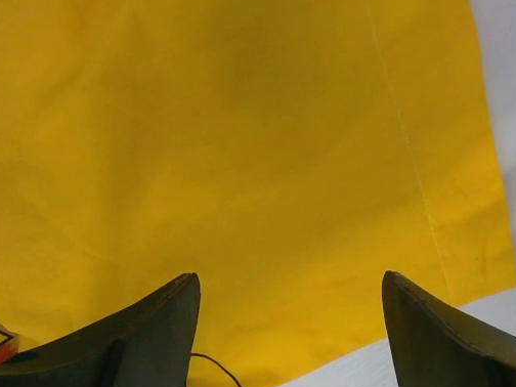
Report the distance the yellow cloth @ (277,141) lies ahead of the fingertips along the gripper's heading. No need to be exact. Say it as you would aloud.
seventy-seven millimetres
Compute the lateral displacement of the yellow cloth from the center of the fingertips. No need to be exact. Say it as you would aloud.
six millimetres to the left
